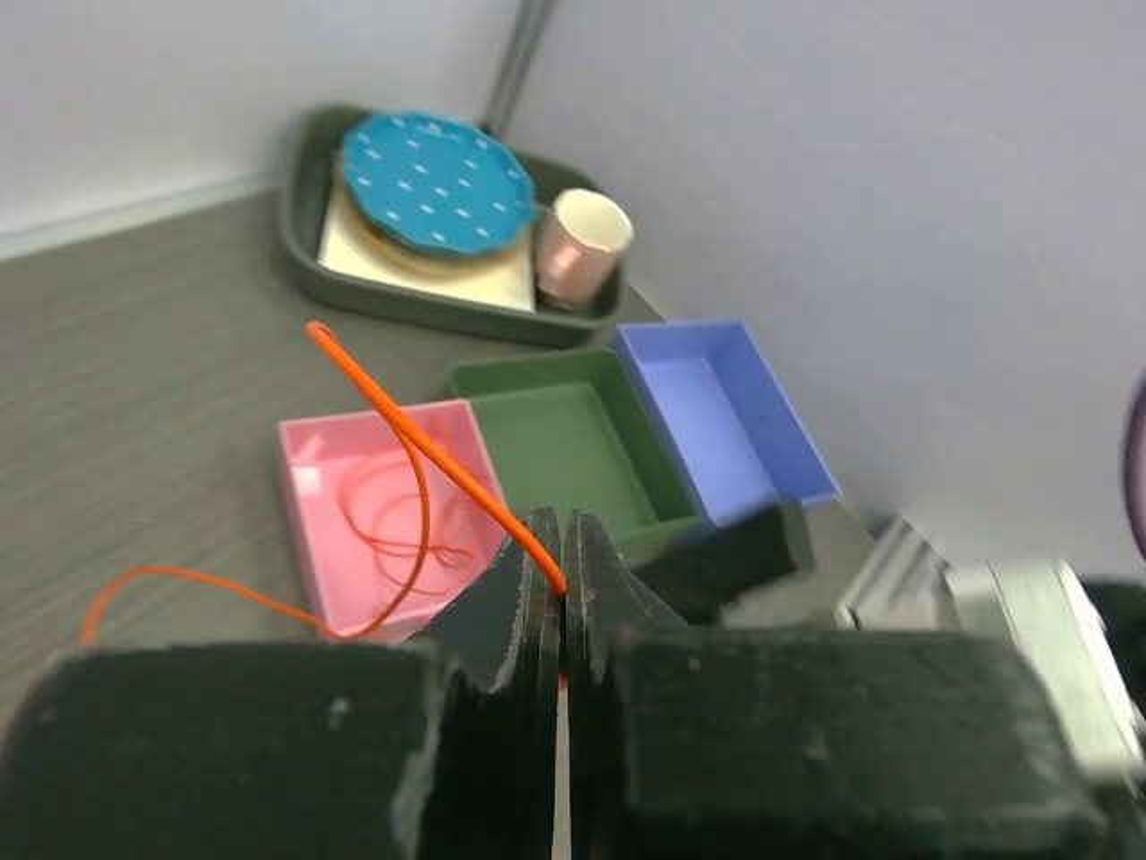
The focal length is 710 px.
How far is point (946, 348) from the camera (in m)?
0.707
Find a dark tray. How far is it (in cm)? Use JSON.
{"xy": [305, 197], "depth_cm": 68.3}
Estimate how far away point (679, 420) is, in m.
0.767
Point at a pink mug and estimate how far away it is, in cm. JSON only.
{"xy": [586, 233], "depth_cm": 73.0}
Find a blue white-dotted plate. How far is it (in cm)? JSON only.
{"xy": [432, 180], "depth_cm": 72.6}
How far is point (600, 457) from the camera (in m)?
0.703
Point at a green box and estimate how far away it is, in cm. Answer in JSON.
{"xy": [563, 420], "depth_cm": 71.0}
